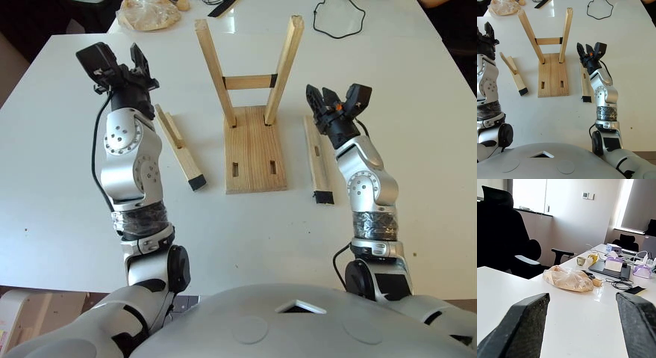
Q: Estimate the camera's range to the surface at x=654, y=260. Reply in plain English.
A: Along the camera's viewing axis, the surface at x=654, y=260 is 1123 mm out.
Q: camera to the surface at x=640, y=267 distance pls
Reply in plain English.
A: The camera is separated from the surface at x=640, y=267 by 909 mm.
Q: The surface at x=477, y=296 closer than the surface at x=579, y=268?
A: yes
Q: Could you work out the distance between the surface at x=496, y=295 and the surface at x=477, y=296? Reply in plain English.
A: The distance of the surface at x=496, y=295 from the surface at x=477, y=296 is about 44 mm.
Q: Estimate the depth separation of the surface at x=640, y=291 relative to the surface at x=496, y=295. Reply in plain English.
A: Relative to the camera, the surface at x=640, y=291 is deeper than the surface at x=496, y=295 by 209 mm.
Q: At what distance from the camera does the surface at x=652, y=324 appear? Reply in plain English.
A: The surface at x=652, y=324 appears at a camera distance of 56 mm.
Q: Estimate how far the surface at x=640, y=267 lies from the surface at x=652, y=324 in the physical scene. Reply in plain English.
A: The segment joining the surface at x=652, y=324 and the surface at x=640, y=267 has a length of 955 mm.
